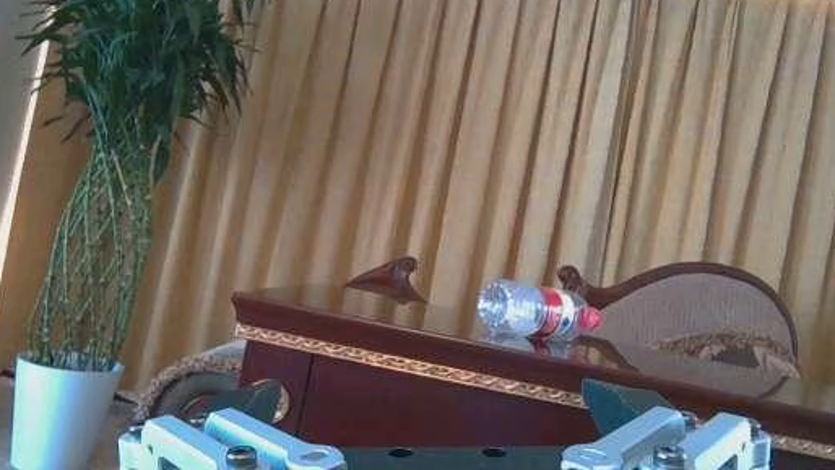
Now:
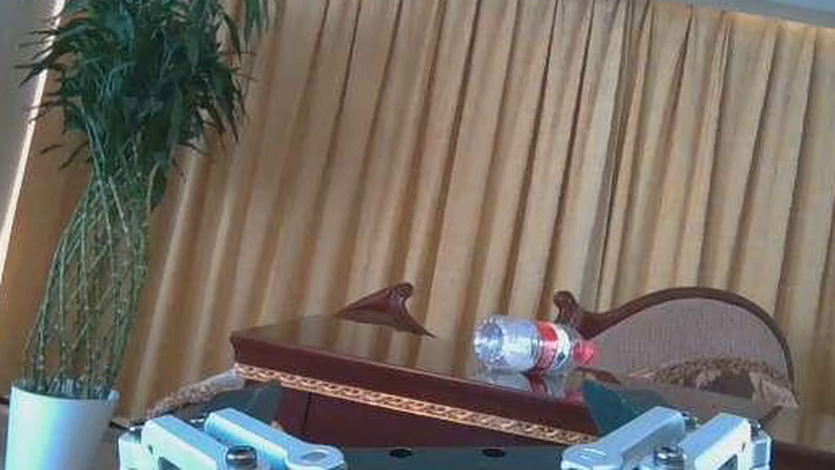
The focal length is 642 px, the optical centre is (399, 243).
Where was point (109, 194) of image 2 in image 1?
[112, 166]
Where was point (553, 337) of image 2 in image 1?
[557, 303]
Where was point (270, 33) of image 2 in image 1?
[273, 4]
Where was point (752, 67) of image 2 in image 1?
[762, 41]
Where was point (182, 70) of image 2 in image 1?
[184, 41]
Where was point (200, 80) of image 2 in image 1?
[202, 52]
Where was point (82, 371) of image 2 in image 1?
[86, 343]
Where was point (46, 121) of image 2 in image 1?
[47, 92]
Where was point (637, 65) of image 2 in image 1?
[645, 39]
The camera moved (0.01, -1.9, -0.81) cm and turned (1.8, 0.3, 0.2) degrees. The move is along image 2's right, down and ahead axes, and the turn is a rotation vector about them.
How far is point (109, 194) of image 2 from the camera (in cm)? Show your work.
In image 1: (112, 166)
Lens distortion: small
Without the rotation = (112, 166) rotated by (-1.8, -0.3, -0.2) degrees = (109, 187)
Parallax in y = 187 - 194 = -7 px, too small to triangulate
Depth by eye: about 210.6 cm
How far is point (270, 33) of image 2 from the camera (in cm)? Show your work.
In image 1: (273, 4)
Lens distortion: small
Without the rotation = (273, 4) rotated by (-1.8, -0.3, -0.2) degrees = (270, 27)
Parallax in y = 27 - 33 = -6 px, too small to triangulate
Depth by eye: about 282.9 cm
